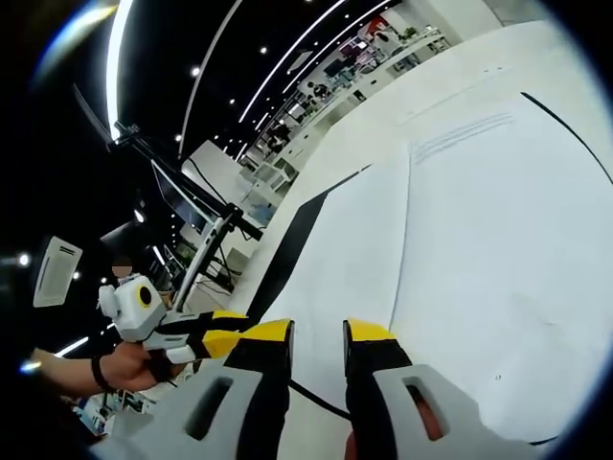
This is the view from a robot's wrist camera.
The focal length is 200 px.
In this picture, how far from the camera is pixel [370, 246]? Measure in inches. 7.3 in
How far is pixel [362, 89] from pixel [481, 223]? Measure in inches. 91.0 in
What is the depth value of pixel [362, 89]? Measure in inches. 68.7 in
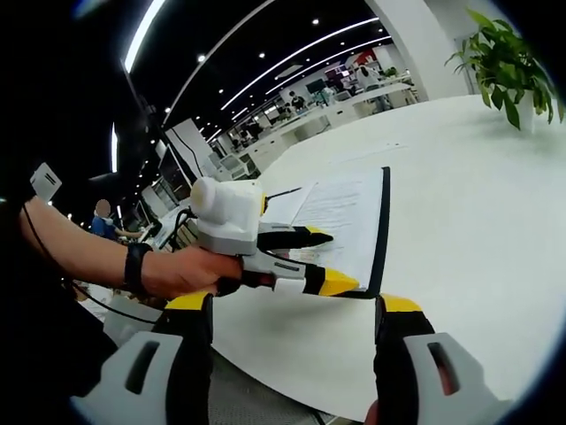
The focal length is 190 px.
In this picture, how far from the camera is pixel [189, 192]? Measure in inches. 25.8 in
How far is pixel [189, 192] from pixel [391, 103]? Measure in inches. 192.9 in
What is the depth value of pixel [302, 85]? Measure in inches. 200.4 in
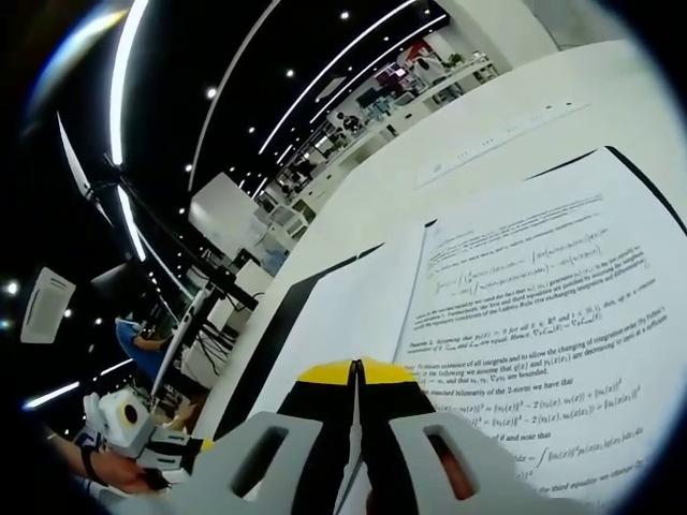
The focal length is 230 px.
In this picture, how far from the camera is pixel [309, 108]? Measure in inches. 190.0 in
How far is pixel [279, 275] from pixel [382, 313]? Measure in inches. 18.1 in
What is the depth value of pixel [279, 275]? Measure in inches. 22.6 in
